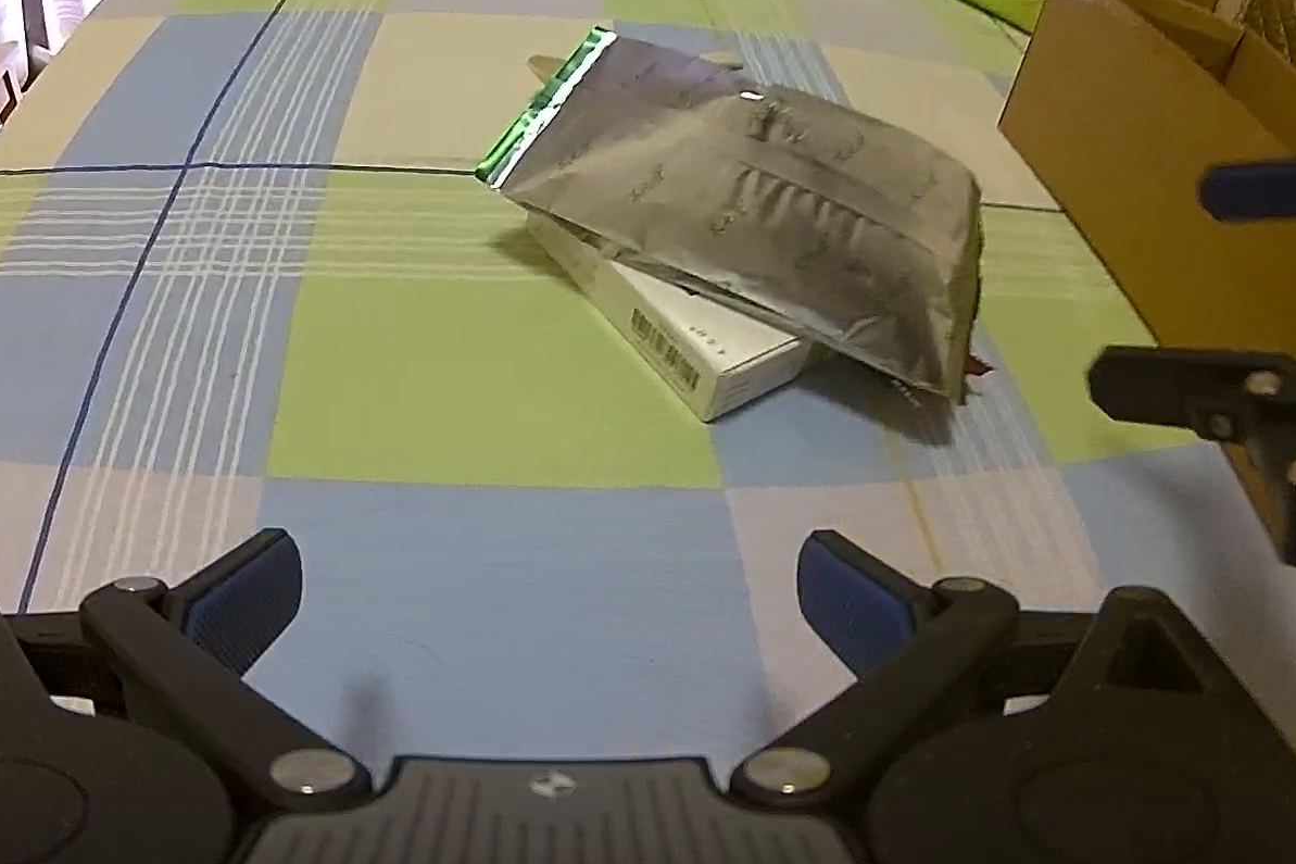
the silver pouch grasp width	79mm
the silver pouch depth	265mm
